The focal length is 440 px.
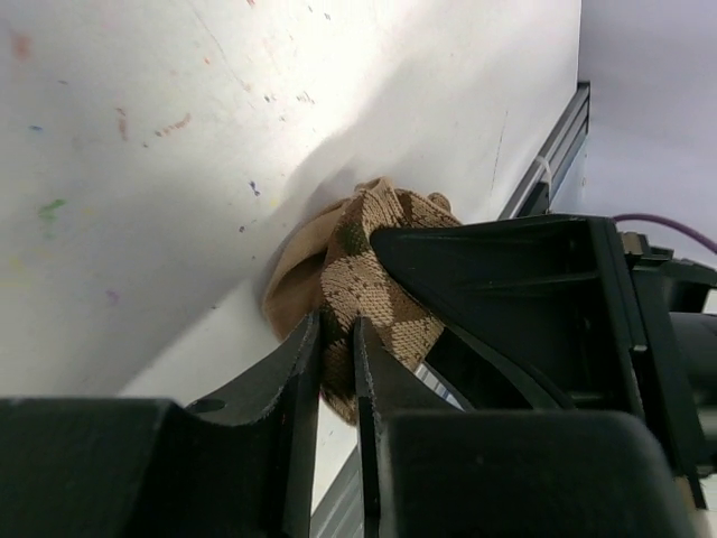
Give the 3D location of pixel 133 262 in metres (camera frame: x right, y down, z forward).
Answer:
(-0.069, -0.003, 0.135)

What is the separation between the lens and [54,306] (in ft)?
0.393

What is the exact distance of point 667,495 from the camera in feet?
0.098

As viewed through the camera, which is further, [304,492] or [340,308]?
[340,308]

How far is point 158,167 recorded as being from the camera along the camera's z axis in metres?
0.135

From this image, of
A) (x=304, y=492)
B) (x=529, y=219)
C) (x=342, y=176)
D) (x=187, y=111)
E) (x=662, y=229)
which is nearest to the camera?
(x=304, y=492)

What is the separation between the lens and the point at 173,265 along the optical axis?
0.146m

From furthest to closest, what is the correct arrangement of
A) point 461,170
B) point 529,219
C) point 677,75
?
point 677,75, point 461,170, point 529,219

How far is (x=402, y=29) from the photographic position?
219 mm

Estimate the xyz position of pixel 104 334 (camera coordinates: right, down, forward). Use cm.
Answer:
(-7.7, 1.9, 13.3)

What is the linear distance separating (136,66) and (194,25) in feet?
0.079

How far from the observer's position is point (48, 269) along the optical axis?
0.383 feet

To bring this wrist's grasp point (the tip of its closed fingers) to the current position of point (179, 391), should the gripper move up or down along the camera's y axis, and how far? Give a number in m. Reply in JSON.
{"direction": "down", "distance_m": 0.026}

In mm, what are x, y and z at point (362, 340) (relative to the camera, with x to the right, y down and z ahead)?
(1, 18, 116)

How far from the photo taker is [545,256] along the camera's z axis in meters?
0.161

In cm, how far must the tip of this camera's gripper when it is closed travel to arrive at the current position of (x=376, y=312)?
1.4

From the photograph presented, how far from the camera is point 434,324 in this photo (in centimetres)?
16.3

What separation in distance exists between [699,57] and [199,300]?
0.581 meters

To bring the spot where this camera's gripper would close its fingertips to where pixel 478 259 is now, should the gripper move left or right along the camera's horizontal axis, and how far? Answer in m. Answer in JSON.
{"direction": "right", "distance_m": 0.050}

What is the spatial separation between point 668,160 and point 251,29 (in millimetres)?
606

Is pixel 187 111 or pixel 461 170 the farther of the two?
pixel 461 170

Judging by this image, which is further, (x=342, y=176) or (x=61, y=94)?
(x=342, y=176)

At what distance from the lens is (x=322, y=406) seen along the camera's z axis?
9.20 inches

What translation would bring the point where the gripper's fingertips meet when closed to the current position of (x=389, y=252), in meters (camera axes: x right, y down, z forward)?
(0.017, -0.024, 0.004)

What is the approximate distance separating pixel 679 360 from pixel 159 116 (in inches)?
7.02

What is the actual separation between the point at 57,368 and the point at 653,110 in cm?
64.7

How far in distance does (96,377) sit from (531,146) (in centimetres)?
41.8
